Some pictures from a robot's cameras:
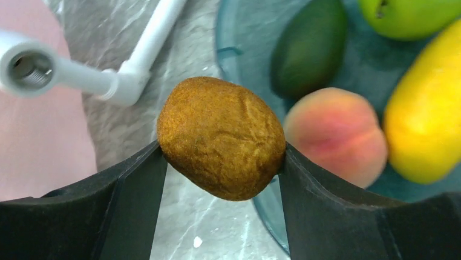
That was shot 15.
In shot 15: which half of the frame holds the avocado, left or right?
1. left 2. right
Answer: 2
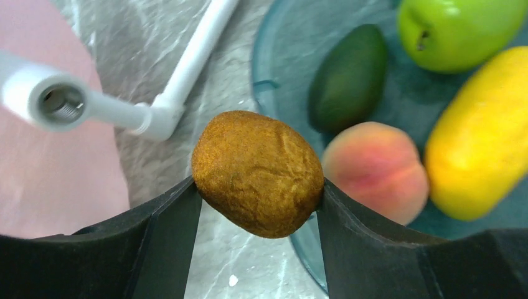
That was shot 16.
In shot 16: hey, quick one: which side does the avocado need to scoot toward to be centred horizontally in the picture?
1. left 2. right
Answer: 1
